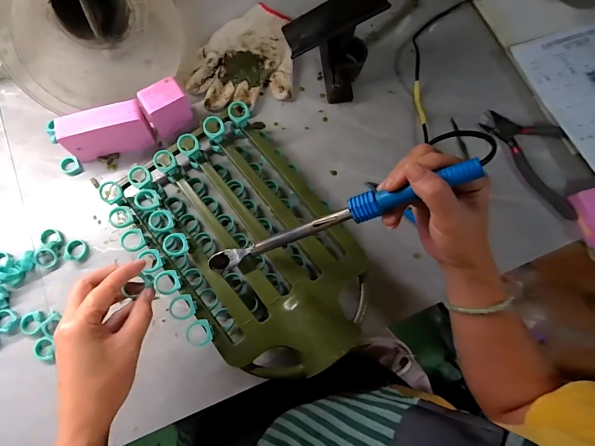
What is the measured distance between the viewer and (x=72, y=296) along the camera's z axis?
11.79 inches

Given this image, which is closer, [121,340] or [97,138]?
[121,340]

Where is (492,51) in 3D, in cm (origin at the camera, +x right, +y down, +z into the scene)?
(31.5, -28.2, 60.3)

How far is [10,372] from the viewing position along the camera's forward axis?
38.8cm

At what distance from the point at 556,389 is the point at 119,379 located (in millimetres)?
409

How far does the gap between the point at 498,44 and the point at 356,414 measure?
606 millimetres

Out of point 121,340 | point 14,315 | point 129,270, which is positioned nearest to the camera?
point 121,340

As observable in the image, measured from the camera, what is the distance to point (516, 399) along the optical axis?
387 millimetres

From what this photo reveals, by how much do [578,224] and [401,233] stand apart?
24.4 cm

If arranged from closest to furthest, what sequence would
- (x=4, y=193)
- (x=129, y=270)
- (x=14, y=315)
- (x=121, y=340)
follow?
(x=121, y=340) < (x=129, y=270) < (x=14, y=315) < (x=4, y=193)

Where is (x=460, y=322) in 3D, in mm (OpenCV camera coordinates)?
(170, 105, 387)

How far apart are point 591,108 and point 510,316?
40.9 centimetres

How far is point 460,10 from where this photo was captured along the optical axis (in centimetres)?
62.3

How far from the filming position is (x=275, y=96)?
518mm

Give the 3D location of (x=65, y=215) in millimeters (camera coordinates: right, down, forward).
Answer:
(-321, -11, 447)

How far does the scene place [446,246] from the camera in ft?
1.079

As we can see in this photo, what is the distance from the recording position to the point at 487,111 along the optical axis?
0.559 m

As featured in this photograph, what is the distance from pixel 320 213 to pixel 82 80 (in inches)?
14.68

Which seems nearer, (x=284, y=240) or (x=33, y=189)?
(x=284, y=240)

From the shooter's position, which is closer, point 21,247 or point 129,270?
point 129,270

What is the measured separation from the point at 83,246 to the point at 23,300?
100 millimetres

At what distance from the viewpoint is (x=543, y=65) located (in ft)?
1.990

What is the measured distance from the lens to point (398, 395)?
356mm
